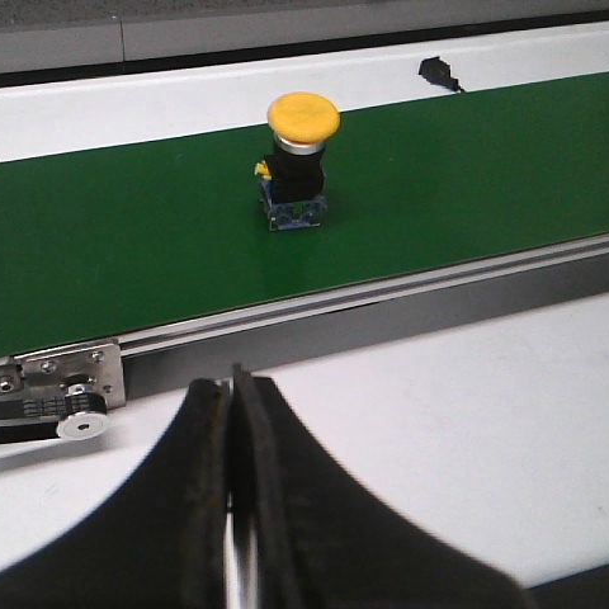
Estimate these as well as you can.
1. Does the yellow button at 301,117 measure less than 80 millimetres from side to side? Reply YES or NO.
YES
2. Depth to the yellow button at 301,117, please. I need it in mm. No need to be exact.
approx. 333 millimetres
